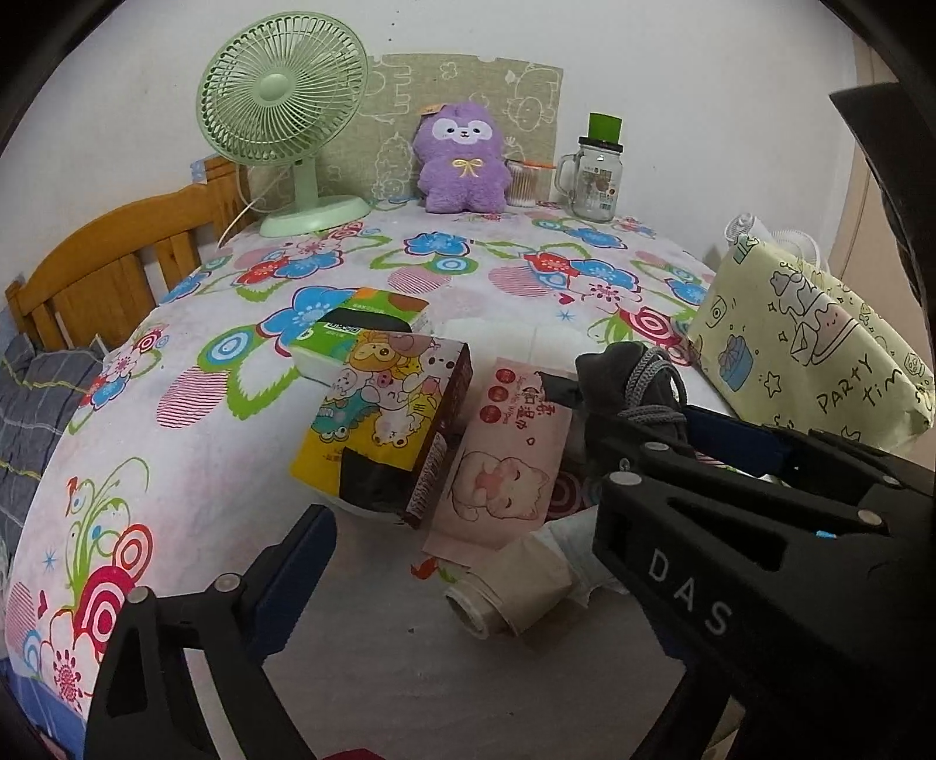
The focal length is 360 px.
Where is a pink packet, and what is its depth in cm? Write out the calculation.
Location: (495, 497)
Opposite edges: (457, 452), (553, 484)
Apparent span = sqrt((553 - 457)**2 + (484 - 452)**2) = 101 px
Real span ~ 3.9 cm
Depth = focal length * real span / apparent span = 360 * 3.9 / 101 = 13.9 cm
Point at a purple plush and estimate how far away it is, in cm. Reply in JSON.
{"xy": [460, 144], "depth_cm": 41.8}
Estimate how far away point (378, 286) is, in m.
0.274
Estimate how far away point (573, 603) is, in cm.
11.0
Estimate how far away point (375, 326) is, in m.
0.185
